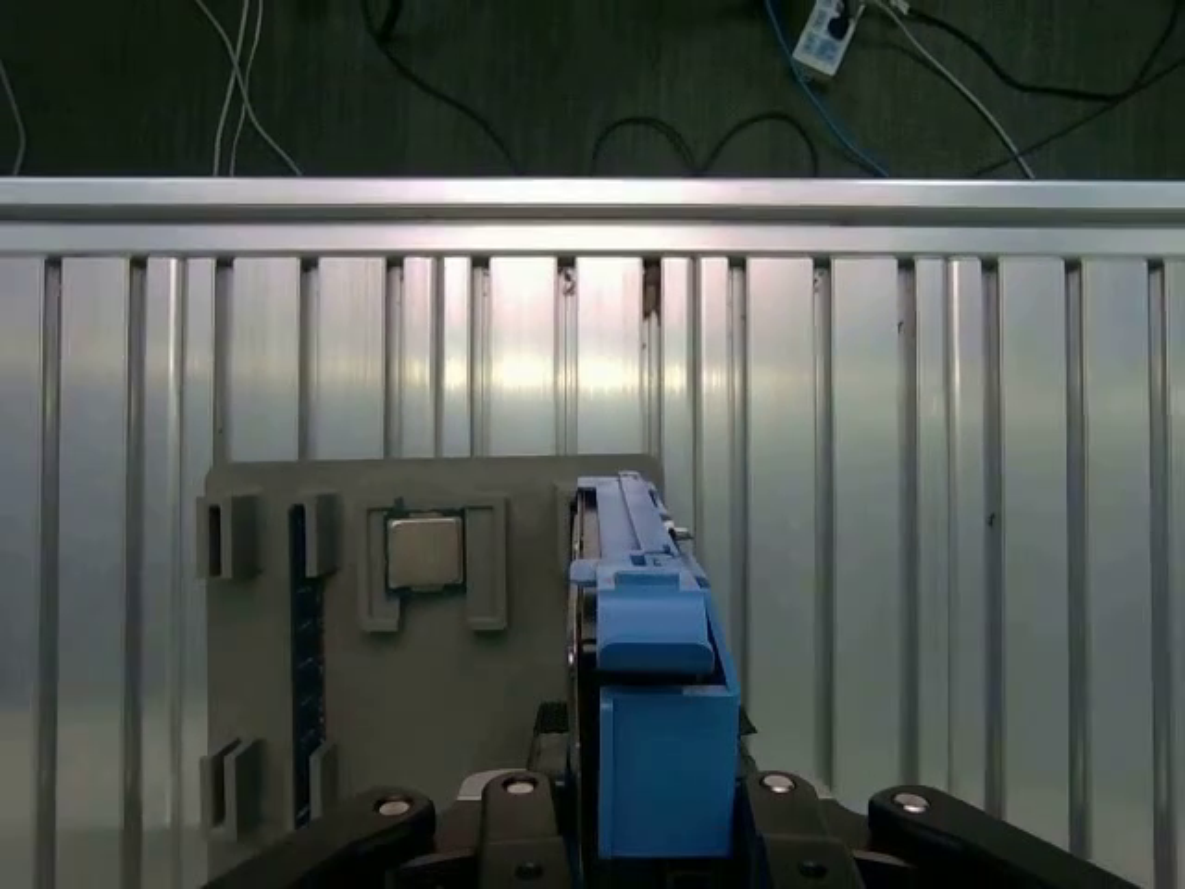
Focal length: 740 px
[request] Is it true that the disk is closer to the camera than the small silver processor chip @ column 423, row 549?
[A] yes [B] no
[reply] [A]
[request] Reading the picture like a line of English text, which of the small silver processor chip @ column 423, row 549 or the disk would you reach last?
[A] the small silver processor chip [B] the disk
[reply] [B]
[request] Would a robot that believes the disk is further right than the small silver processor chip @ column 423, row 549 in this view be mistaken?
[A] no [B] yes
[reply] [A]
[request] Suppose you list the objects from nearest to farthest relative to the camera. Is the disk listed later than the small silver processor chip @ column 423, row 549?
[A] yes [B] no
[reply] [B]
